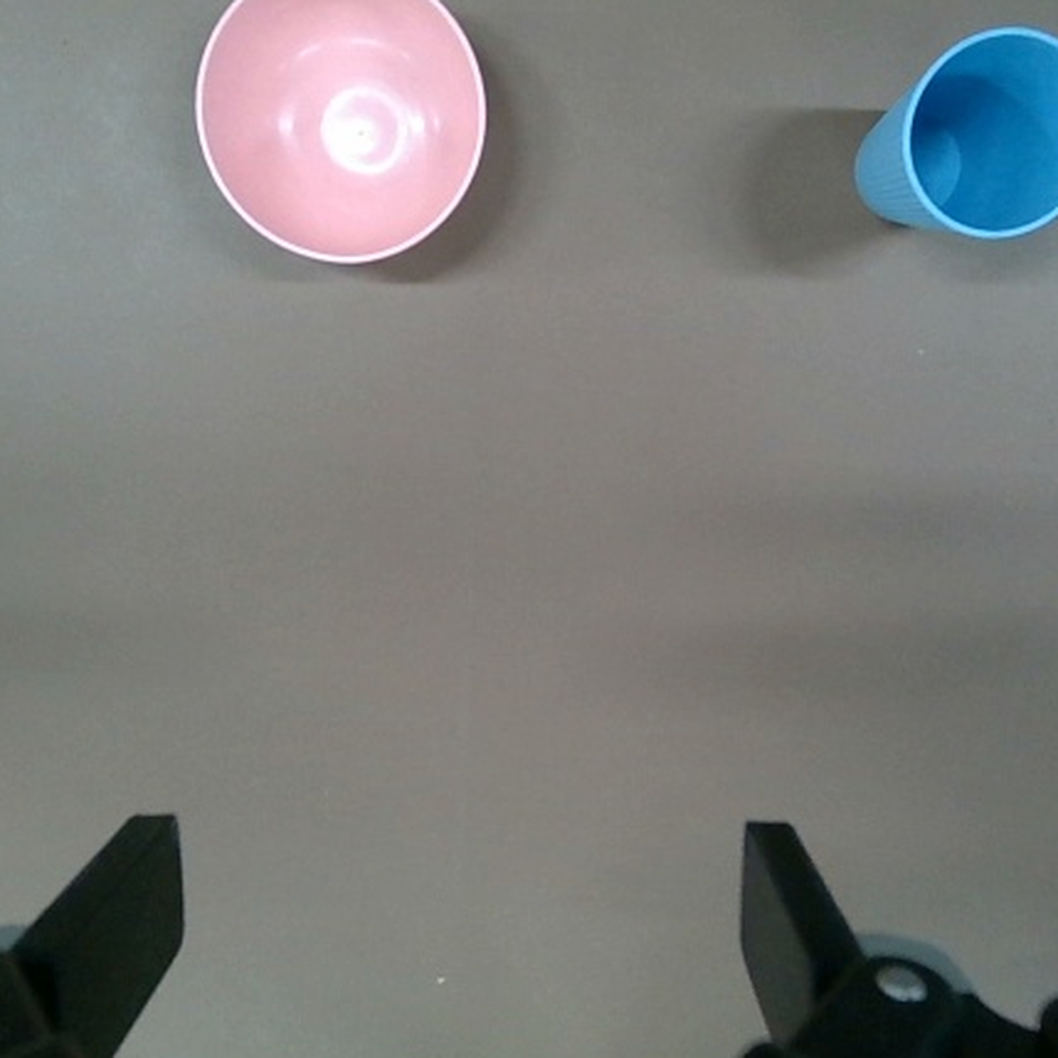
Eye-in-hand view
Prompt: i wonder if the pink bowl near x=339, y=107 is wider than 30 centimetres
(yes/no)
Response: no

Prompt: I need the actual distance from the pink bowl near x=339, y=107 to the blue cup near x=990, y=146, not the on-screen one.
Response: ~32.4 centimetres

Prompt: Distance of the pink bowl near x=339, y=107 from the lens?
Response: ~48.2 centimetres

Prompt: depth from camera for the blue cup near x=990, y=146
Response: ~46.5 centimetres

